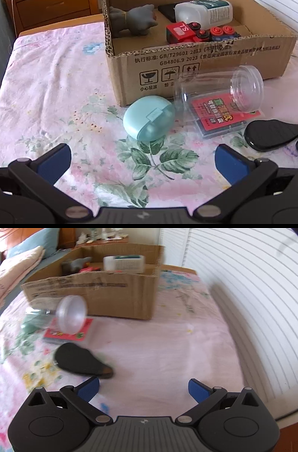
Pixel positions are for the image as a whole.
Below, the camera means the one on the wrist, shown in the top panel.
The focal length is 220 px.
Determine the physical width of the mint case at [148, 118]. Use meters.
0.050
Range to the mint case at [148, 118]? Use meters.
0.230
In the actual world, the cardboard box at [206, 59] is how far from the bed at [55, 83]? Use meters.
0.206
